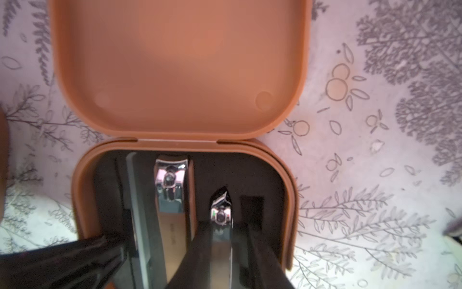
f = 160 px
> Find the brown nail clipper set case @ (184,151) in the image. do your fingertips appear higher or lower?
lower
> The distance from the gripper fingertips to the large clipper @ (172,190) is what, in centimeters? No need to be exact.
4
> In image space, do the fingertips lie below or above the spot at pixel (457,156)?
below
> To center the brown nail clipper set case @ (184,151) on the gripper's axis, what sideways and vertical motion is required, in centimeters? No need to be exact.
left: 2; up: 5
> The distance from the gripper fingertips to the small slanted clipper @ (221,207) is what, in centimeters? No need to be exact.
2
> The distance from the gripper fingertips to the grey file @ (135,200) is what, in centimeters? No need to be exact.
6
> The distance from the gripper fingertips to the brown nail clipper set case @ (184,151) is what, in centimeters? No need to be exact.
5
